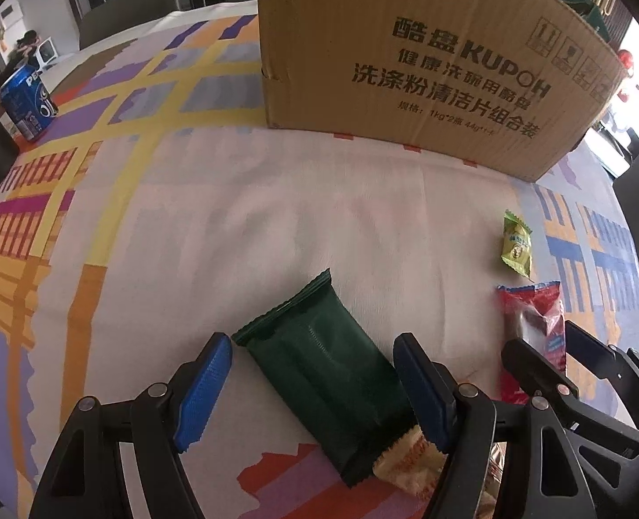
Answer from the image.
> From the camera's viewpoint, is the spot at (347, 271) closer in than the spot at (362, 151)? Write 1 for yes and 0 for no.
1
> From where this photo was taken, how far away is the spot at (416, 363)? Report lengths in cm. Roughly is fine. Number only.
9
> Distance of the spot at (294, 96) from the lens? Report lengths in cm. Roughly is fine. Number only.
14
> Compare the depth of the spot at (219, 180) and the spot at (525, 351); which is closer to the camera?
spot at (525, 351)
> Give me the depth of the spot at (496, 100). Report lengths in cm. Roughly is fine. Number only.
12
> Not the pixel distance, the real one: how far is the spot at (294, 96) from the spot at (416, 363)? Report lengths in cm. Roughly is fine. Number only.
16
